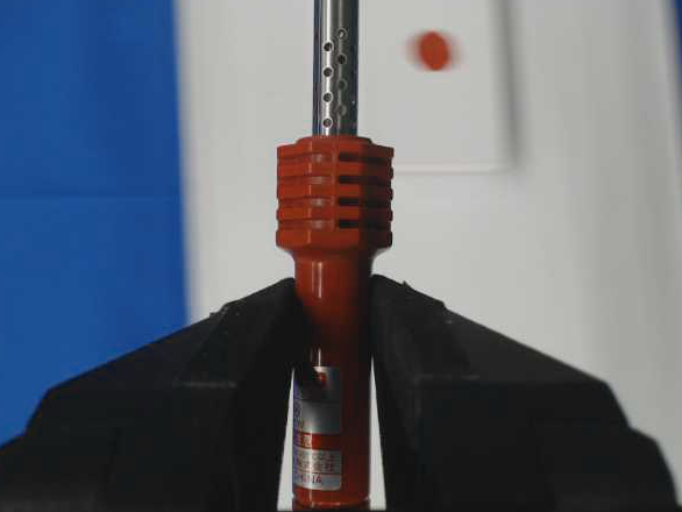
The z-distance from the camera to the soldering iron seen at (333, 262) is 5.9 inches.
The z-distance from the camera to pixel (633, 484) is 2.8 inches.
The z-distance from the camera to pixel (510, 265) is 13.2 inches.
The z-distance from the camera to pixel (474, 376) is 3.4 inches.
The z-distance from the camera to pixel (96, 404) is 3.1 inches.
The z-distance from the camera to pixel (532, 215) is 13.3 inches.
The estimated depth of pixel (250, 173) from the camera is 13.3 inches.
